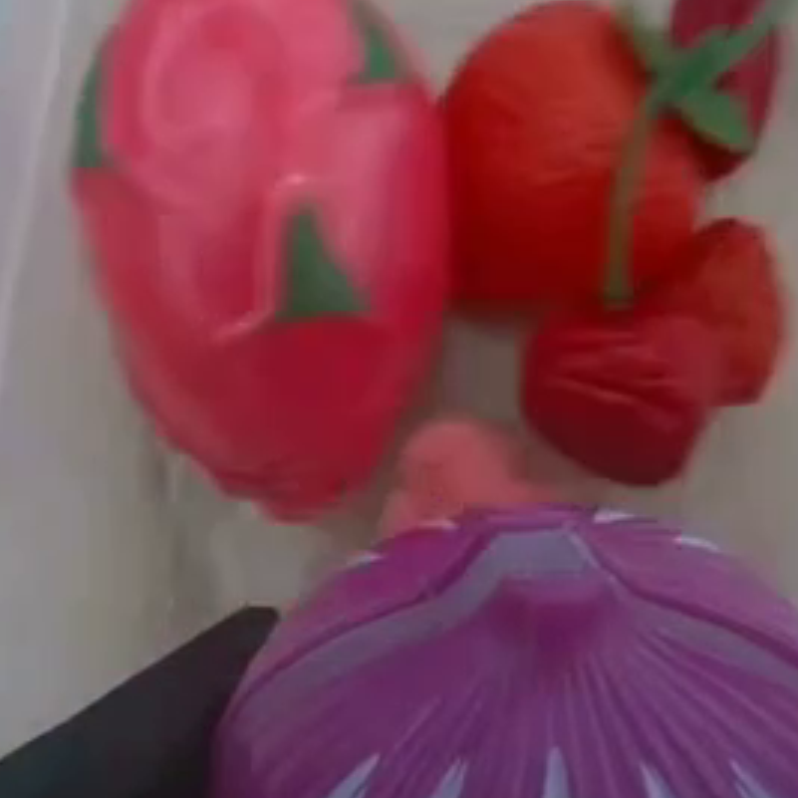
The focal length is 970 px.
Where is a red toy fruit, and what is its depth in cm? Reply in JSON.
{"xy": [617, 366], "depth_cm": 11.9}
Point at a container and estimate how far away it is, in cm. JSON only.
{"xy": [40, 551], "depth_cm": 15.1}
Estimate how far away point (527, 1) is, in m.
0.157
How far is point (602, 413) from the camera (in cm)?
12.2
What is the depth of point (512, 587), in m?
0.071
